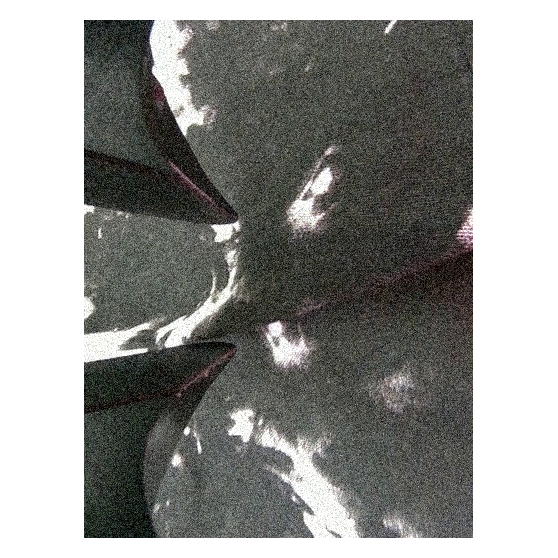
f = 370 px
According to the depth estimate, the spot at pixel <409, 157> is twelve centimetres from the camera.
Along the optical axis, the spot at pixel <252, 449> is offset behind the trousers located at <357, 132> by three centimetres.
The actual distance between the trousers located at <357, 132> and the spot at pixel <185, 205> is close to seven centimetres.
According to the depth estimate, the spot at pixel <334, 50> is thirteen centimetres from the camera.
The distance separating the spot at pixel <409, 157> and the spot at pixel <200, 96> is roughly ten centimetres.
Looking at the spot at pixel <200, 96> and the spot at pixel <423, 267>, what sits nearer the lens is the spot at pixel <423, 267>.
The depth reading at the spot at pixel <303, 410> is fourteen centimetres.
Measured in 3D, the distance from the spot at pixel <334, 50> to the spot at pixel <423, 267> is nine centimetres.
